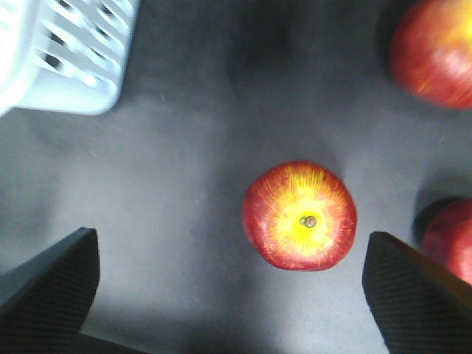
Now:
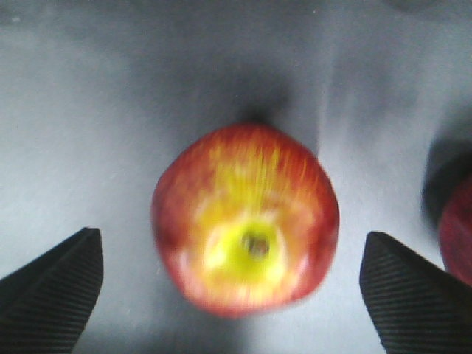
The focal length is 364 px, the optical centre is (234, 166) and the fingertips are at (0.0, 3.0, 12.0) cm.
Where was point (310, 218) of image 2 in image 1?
[340, 209]
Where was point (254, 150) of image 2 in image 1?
[310, 169]
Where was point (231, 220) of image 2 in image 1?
[296, 204]
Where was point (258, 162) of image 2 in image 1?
[312, 175]
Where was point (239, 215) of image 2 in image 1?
[301, 202]
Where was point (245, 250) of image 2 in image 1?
[302, 222]
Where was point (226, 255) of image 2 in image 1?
[291, 224]
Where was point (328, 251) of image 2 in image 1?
[351, 231]
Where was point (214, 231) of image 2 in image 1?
[286, 209]
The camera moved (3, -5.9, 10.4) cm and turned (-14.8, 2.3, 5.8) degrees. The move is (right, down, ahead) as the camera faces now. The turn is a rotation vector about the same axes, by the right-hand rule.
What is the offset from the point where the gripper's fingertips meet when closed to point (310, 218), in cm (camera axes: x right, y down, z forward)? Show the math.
In image 1: (340, 209)
Lens distortion: small
Corrected for the turn = (340, 209) rotated by (14.8, -2.3, -5.8) degrees = (324, 104)
Parallax in y = 104 − 218 = -114 px
Pixels from centre = 104 − 166 = -62 px
Depth = (focal length × move down − pixels from centre × move ahead) ÷ parallax = (364 × (-5.9) − (-62) × 10.4) ÷ (-114) = (-2147.6 − (-644.8)) ÷ (-114) = -1502.8 ÷ (-114) = 13.2 cm
Right of the camera = (x − centre x) × depth ÷ focal length = (310 − 234) × 13.2 ÷ 364 = 2.8 cm
Down from the camera = (y − centre y) × depth ÷ focal length = (218 − 166) × 13.2 ÷ 364 = 1.9 cm
From the fingertips = (right, down, depth) − fingertips = (2.8, 1.9, 13.2) − (0.0, 3.0, 12.0) = (2.8, -1.1, 1.2) cm
Between the fingers? maybe
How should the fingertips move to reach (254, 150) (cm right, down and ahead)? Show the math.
In image 1: (310, 169)
Lens distortion: small
Corrected for the turn = (310, 169) rotated by (14.8, -2.3, -5.8) degrees = (292, 66)
Parallax in y = 66 − 150 = -84 px
Pixels from centre = 66 − 166 = -100 px
Depth = (focal length × move down − pixels from centre × move ahead) ÷ parallax = (364 × (-5.9) − (-100) × 10.4) ÷ (-84) = (-2147.6 − (-1040)) ÷ (-84) = -1107.6 ÷ (-84) = 13.2 cm
Right of the camera = (x − centre x) × depth ÷ focal length = (254 − 234) × 13.2 ÷ 364 = 0.7 cm
Down from the camera = (y − centre y) × depth ÷ focal length = (150 − 166) × 13.2 ÷ 364 = -0.6 cm
From the fingertips = (right, down, depth) − fingertips = (0.7, -0.6, 13.2) − (0.0, 3.0, 12.0) = (0.7, -3.6, 1.2) cm
Between the fingers? no
